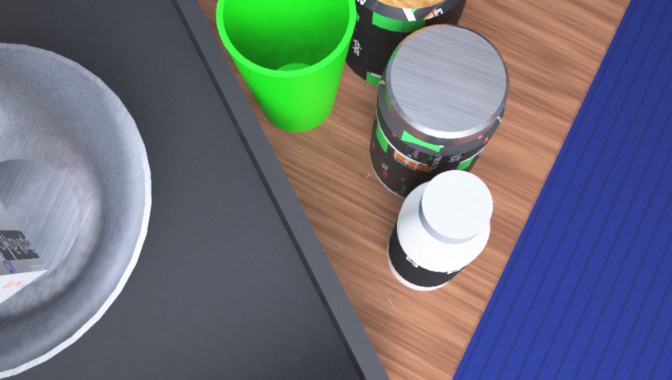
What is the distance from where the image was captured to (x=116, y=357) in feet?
1.313

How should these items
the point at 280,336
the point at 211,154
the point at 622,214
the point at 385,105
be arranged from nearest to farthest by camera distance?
the point at 385,105
the point at 280,336
the point at 211,154
the point at 622,214

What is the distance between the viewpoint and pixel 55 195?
0.421 meters

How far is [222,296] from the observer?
40.9 cm

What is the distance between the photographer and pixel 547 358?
1096mm

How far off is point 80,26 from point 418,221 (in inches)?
10.50

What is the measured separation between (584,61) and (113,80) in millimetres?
295

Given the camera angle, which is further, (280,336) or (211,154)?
(211,154)

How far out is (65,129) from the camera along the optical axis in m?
0.422

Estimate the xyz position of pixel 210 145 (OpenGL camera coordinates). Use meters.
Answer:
(-0.076, 0.027, -0.433)

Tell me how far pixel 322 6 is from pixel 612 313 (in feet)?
2.959

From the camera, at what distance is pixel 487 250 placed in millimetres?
420

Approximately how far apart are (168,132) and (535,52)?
0.770 feet

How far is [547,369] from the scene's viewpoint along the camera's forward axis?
109.2cm

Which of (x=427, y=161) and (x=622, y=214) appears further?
(x=622, y=214)

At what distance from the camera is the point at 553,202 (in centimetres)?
116.1

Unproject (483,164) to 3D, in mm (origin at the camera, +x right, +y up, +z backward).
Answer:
(89, 16, -434)
